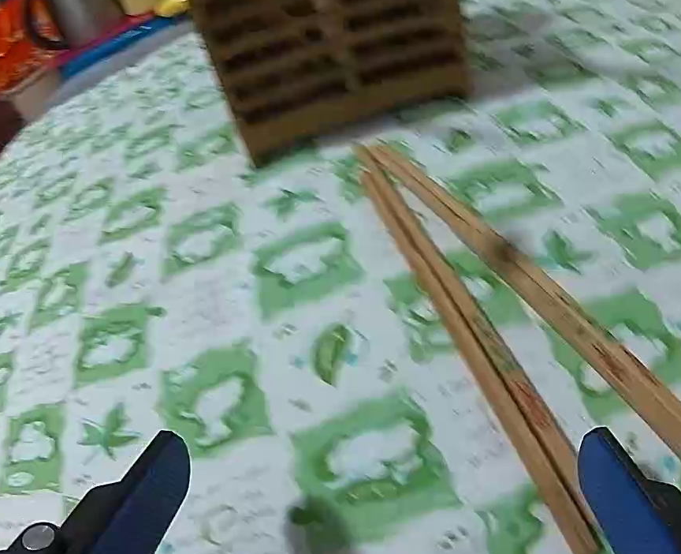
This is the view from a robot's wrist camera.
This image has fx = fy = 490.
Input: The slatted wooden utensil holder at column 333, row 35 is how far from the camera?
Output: ~231 millimeters
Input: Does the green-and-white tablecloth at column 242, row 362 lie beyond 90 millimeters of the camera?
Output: yes
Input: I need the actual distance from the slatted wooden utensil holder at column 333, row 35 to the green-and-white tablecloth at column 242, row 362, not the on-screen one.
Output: ~169 millimeters
